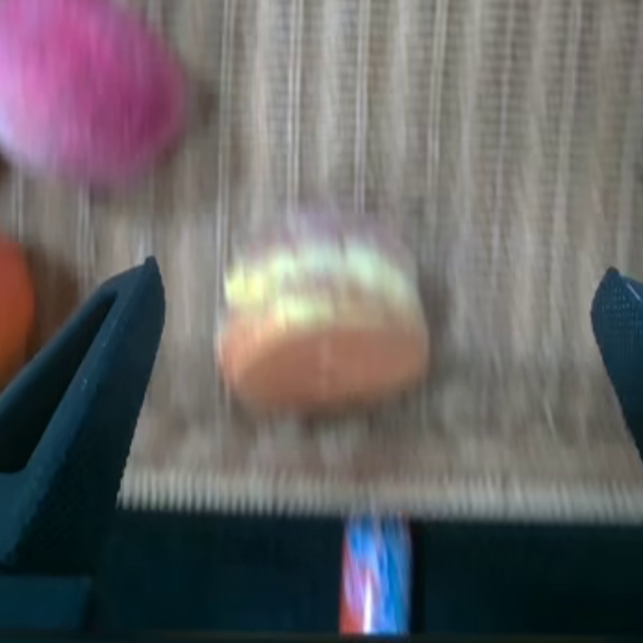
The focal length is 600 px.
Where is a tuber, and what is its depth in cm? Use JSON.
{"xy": [323, 328], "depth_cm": 19.0}
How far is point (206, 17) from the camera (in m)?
0.249
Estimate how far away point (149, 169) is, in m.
0.254
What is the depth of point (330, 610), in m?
0.265
